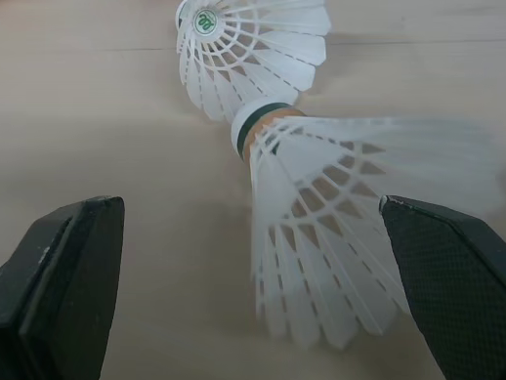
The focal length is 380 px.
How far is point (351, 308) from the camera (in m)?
0.099
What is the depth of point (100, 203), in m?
0.082
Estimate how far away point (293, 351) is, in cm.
9.6
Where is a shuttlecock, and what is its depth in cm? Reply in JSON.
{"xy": [254, 24], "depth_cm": 16.6}
